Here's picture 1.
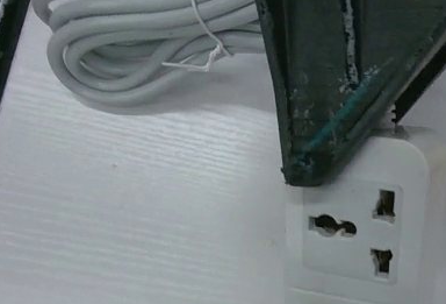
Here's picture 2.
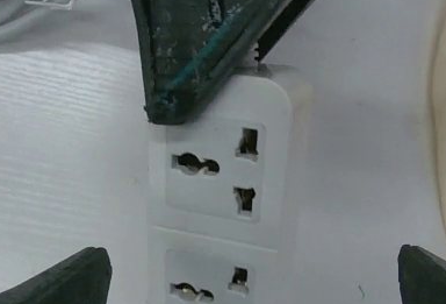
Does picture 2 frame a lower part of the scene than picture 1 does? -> yes
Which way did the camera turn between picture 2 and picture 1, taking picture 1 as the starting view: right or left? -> right
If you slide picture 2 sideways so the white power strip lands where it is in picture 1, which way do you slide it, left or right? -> right
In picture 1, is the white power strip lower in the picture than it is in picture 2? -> yes
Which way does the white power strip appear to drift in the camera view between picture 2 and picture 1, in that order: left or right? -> right
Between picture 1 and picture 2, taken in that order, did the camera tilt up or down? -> down
